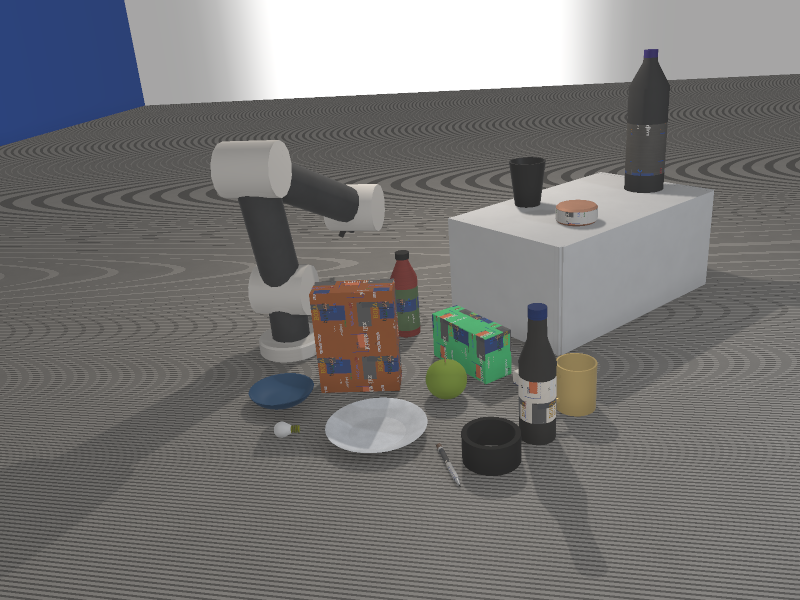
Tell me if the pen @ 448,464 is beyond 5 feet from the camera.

Nope.

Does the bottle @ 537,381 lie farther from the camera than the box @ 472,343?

Nope.

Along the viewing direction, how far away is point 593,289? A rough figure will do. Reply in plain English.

Point 593,289 lies at roughly 5 feet from the camera.

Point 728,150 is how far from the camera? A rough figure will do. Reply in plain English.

The camera sees point 728,150 at a depth of 10 feet.

